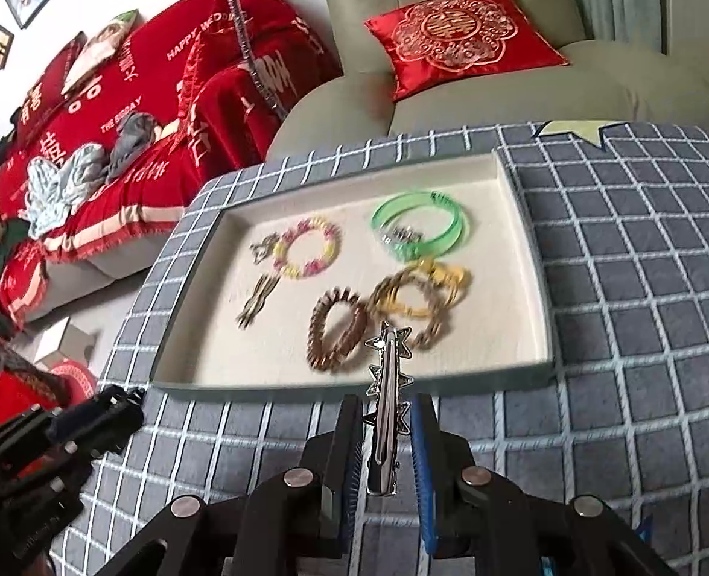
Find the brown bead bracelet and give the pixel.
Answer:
(337,330)

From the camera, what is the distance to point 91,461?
0.138 m

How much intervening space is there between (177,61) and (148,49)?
181 mm

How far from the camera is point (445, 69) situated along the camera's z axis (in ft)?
2.288

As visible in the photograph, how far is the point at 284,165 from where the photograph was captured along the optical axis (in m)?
0.472

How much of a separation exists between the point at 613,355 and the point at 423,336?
0.125 meters

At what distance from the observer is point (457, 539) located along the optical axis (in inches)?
2.42

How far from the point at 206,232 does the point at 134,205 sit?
82.0cm

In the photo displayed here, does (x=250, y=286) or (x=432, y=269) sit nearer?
(x=432, y=269)

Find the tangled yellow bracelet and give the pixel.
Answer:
[421,294]

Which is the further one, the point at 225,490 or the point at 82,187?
the point at 82,187

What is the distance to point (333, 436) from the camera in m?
0.095

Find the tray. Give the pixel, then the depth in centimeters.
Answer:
(539,276), 20.5 centimeters

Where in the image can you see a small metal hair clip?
(255, 300)

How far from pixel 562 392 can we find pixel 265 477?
0.637 feet

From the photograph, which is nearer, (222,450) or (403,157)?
(222,450)

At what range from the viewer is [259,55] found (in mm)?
959

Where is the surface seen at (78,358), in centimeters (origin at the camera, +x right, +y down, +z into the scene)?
(-124.0, 28.3, 129.4)

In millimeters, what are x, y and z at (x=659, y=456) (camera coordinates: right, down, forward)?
(167, 91, 137)

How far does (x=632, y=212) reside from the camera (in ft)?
0.799

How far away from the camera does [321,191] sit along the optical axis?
0.358m

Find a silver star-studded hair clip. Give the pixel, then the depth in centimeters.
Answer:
[388, 385], 12.5 centimeters
